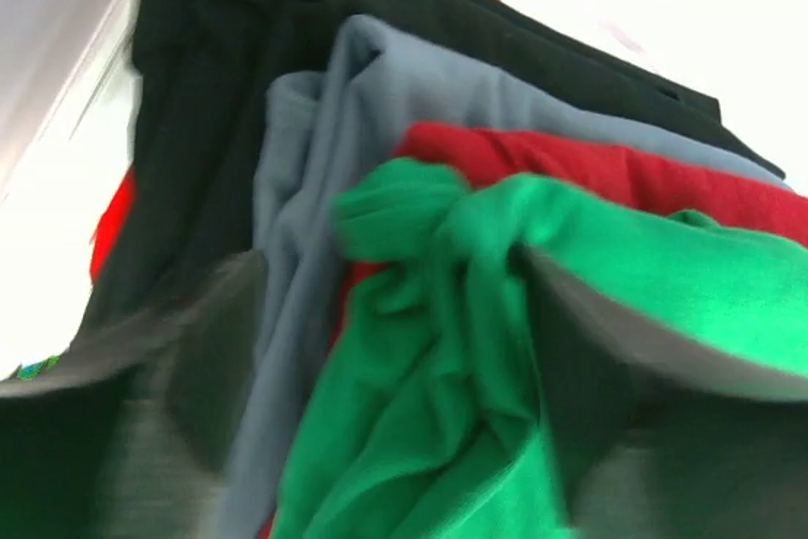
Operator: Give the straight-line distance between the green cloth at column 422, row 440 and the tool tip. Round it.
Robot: 4 centimeters
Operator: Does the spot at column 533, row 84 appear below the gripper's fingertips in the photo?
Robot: no
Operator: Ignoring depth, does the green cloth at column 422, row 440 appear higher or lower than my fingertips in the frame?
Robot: lower
